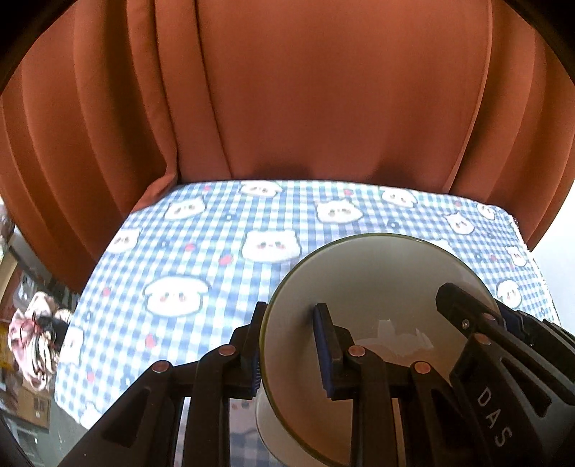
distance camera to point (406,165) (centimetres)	46.8
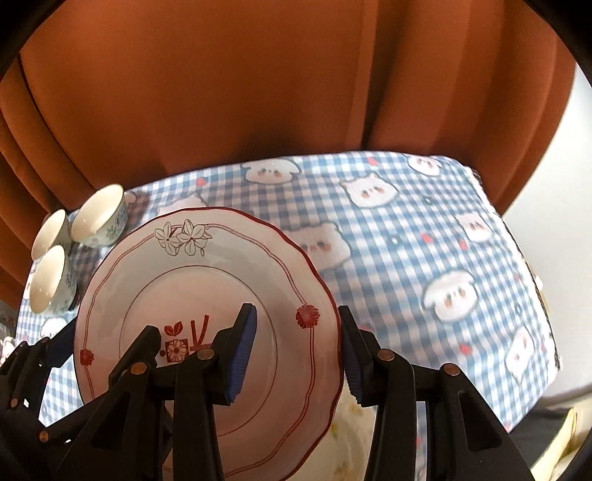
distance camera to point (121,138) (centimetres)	29.2
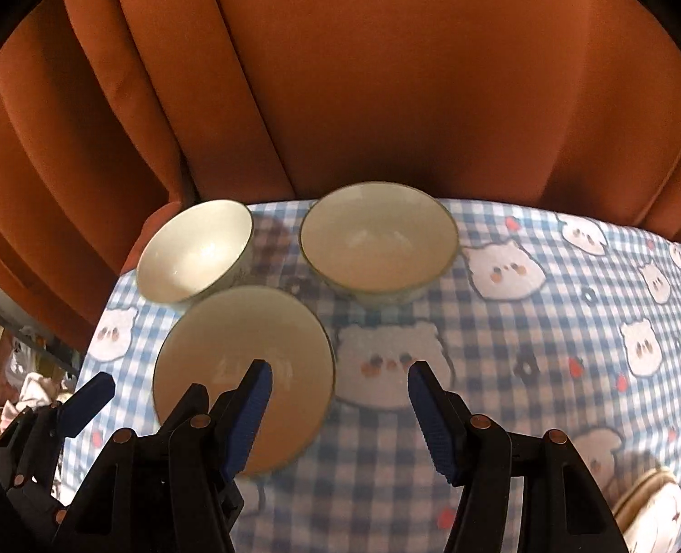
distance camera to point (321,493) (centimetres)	16.0
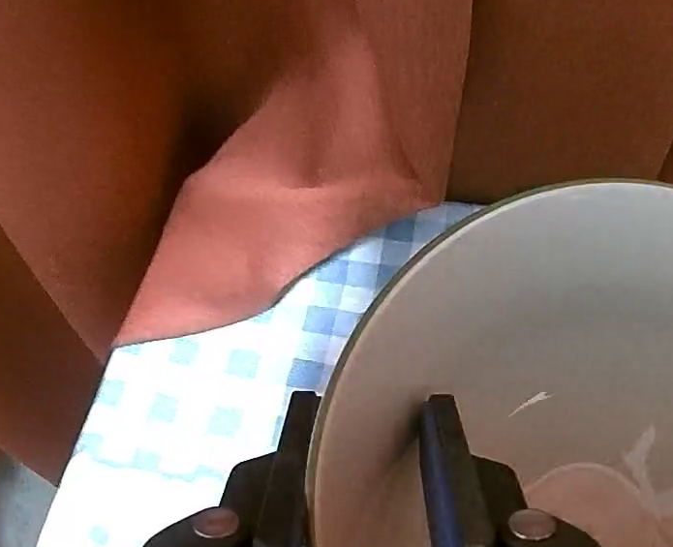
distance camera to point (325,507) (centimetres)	8.9
